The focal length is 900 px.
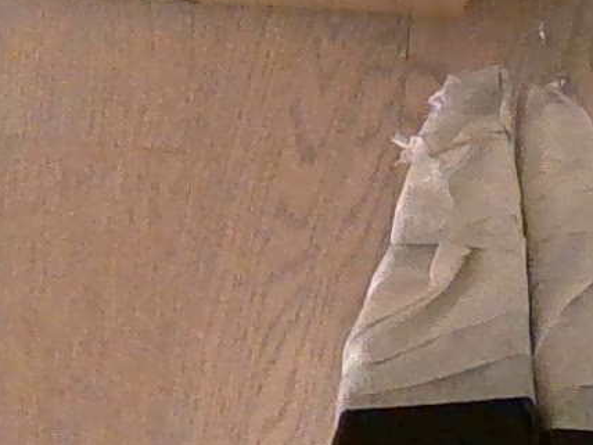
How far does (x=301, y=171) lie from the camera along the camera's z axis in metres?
0.553

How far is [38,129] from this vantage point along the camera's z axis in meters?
0.573

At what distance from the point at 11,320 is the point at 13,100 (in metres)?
0.138

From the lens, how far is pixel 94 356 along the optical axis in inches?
23.36

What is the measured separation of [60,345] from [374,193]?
22.0 centimetres

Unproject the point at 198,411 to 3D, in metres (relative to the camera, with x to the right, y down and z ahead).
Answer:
(-0.059, 0.117, 0.589)

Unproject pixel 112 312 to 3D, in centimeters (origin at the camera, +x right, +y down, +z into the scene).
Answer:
(-11.1, 5.5, 58.6)

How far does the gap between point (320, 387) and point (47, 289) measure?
7.11 inches

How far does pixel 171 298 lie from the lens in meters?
0.579

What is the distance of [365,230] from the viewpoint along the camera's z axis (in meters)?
0.553

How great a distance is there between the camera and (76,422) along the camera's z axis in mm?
603

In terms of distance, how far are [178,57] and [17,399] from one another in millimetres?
240

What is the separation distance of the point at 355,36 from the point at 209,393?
0.240m

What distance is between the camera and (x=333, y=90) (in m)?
0.541

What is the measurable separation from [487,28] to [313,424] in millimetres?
268

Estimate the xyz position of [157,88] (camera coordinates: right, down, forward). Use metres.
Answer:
(-0.083, -0.082, 0.557)

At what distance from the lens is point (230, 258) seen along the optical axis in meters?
0.569

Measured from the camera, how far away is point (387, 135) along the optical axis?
0.541m
